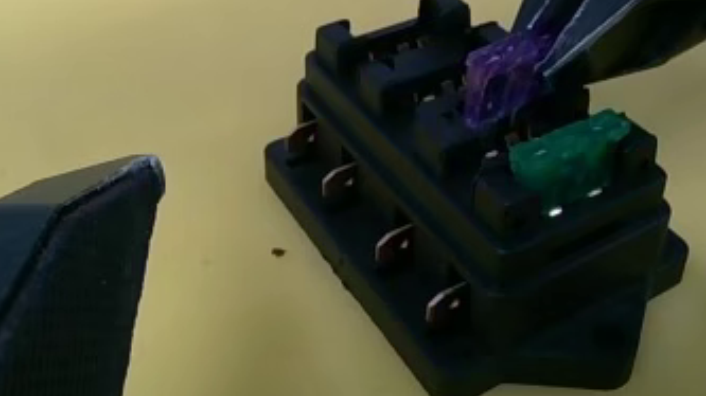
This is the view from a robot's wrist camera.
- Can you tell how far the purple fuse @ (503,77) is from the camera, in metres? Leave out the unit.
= 0.124
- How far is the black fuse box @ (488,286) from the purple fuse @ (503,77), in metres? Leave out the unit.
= 0.031
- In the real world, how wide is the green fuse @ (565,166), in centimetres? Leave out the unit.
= 1.1
